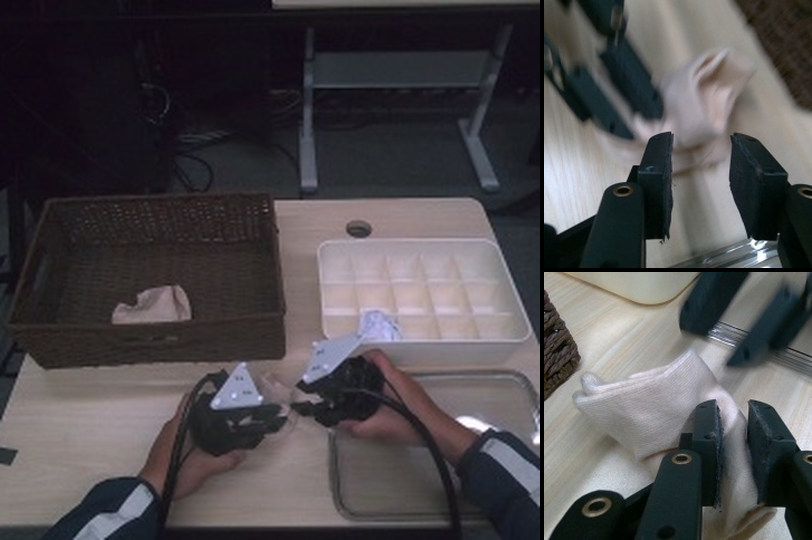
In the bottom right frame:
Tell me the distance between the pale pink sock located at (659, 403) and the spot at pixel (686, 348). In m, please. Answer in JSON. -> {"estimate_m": 0.092}
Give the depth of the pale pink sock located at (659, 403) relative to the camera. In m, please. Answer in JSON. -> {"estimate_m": 0.083}
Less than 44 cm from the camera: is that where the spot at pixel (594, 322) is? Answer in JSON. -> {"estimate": true}
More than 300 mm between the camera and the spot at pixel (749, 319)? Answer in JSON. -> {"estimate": false}
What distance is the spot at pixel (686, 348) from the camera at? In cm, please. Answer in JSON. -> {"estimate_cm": 16.6}
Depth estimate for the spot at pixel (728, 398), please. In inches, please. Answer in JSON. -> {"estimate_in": 3.8}
